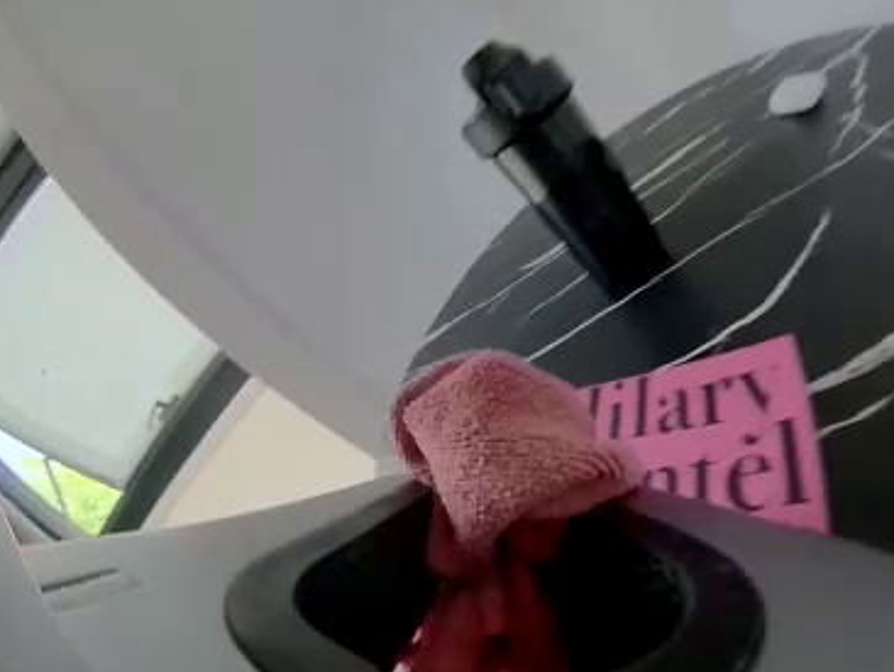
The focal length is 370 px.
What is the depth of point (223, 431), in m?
0.816
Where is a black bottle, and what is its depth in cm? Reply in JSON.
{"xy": [531, 128], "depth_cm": 23.1}
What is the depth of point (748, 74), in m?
0.409
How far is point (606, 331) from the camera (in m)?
0.289
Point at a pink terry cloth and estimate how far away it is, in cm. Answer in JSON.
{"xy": [487, 431], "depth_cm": 7.5}
